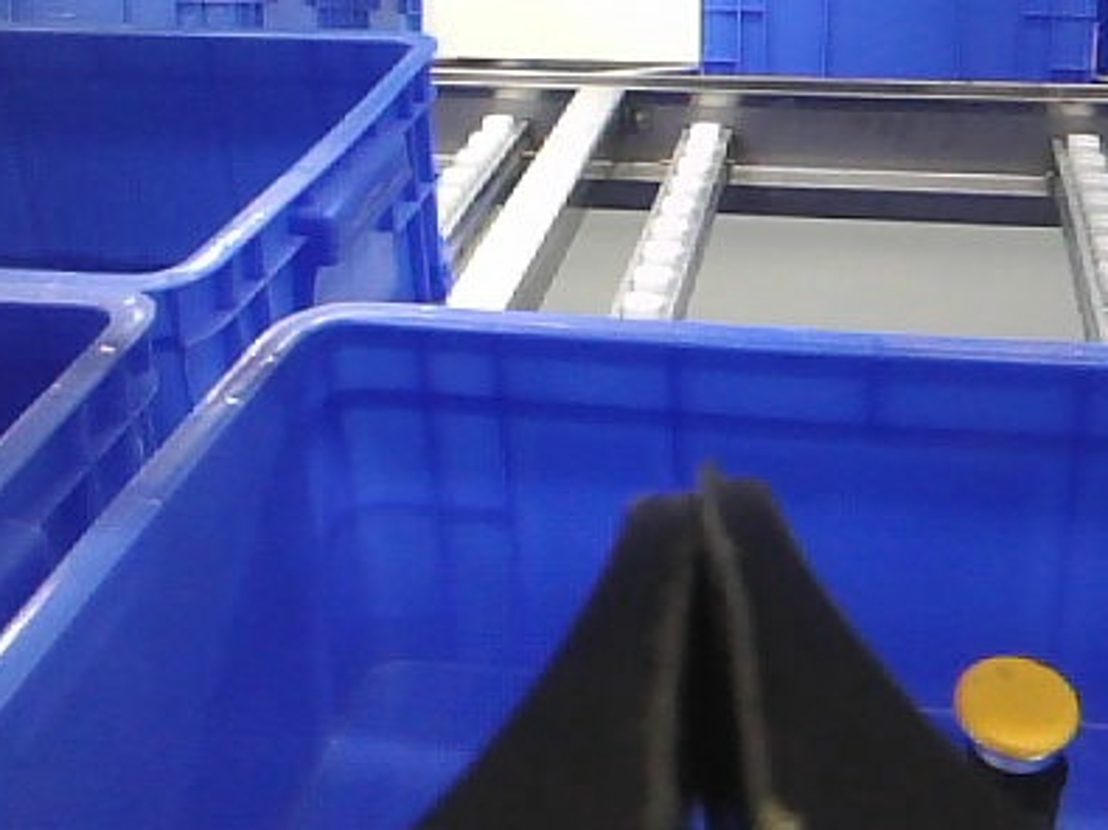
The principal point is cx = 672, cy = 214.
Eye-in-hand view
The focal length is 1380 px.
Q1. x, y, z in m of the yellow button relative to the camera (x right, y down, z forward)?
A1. (0.107, 0.153, 0.436)

